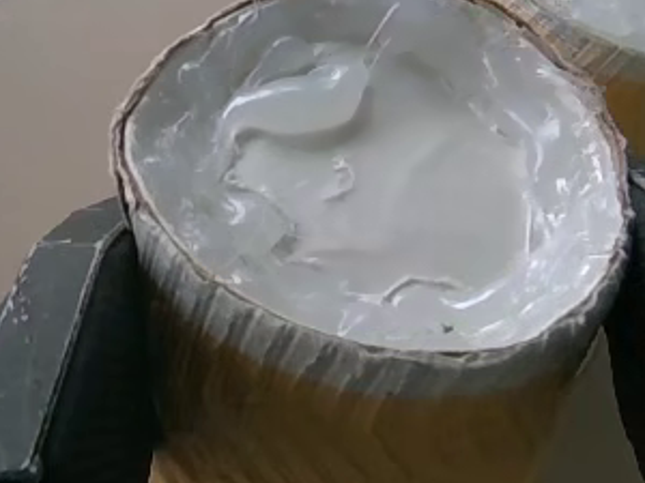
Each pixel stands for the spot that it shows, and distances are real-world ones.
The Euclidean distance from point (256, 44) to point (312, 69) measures 0.3 in.
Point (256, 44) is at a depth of 3.9 in.
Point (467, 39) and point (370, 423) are 2.1 in apart.
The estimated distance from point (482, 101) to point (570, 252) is 1.0 in.
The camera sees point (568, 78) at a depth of 4.1 in.
